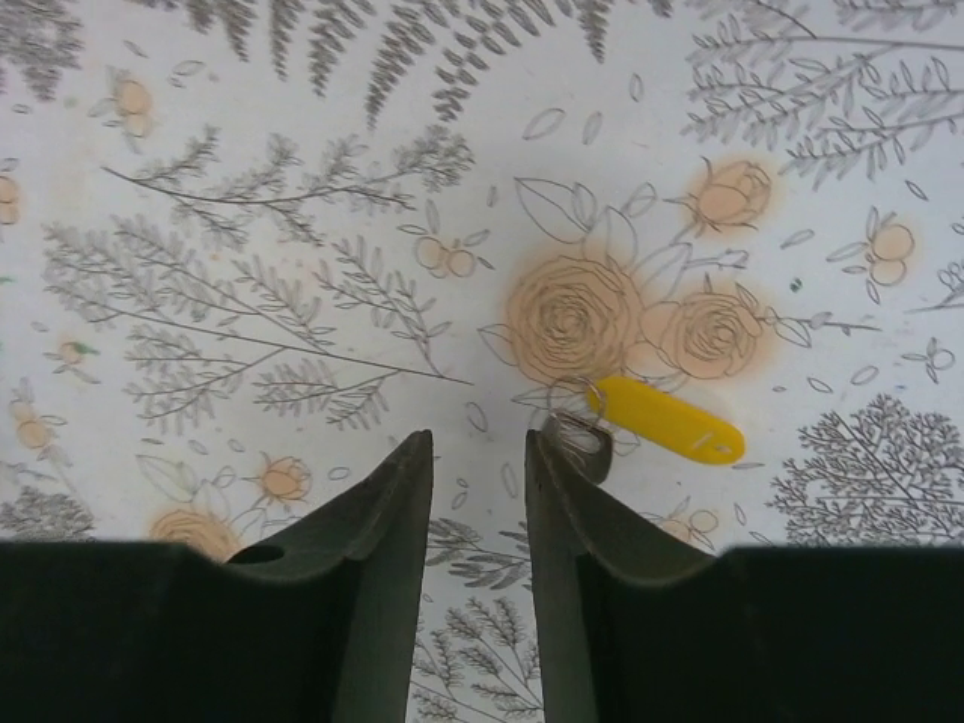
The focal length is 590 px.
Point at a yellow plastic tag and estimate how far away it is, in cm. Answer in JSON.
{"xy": [637, 407], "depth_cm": 18.3}
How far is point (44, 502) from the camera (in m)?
0.236
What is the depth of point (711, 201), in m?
0.164
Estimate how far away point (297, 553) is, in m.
0.074
